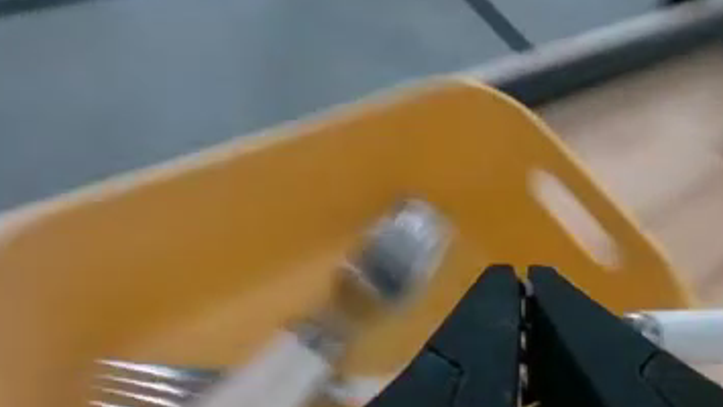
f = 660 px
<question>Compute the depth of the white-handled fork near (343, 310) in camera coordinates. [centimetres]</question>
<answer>27.6 cm</answer>
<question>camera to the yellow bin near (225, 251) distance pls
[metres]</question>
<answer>0.264 m</answer>
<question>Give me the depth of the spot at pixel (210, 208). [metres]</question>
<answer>0.246 m</answer>
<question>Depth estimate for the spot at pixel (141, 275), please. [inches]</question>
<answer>9.7 in</answer>
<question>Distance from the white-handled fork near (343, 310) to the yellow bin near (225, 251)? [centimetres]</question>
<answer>5.3 cm</answer>
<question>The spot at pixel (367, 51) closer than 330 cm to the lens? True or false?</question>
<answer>true</answer>
